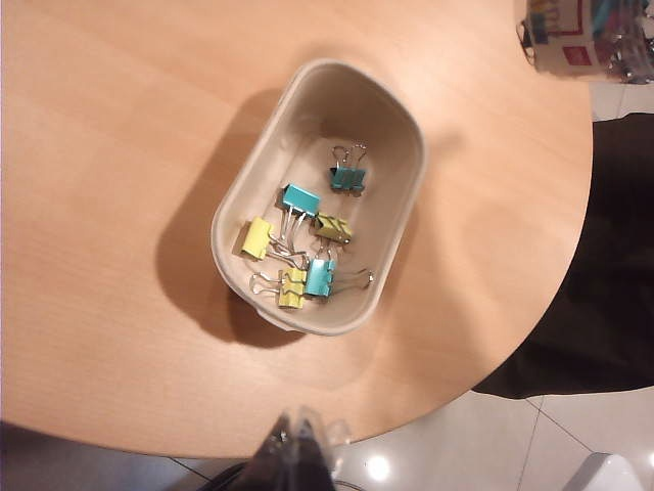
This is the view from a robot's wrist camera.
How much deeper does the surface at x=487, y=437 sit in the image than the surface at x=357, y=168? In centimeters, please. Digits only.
87.0

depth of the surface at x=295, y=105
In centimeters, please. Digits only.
32.4

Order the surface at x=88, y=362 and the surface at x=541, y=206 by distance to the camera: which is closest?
surface at x=88, y=362

